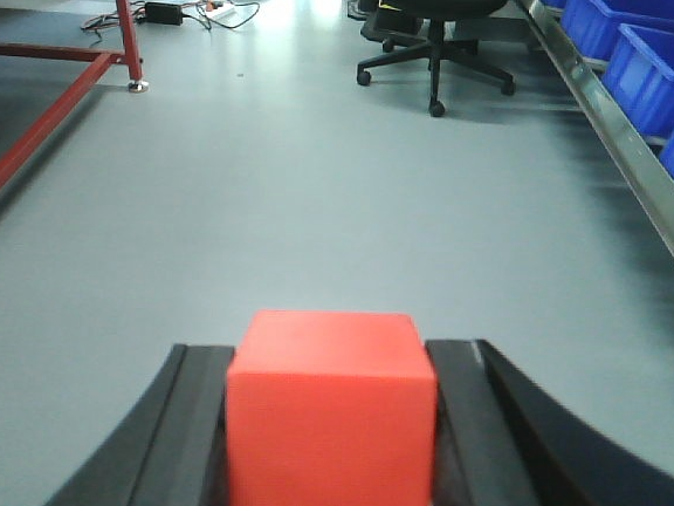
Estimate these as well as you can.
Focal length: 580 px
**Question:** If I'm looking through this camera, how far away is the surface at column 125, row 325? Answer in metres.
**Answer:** about 1.35 m

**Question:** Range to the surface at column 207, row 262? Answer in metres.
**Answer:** about 1.51 m

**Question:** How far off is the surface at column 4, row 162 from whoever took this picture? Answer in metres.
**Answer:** about 1.58 m

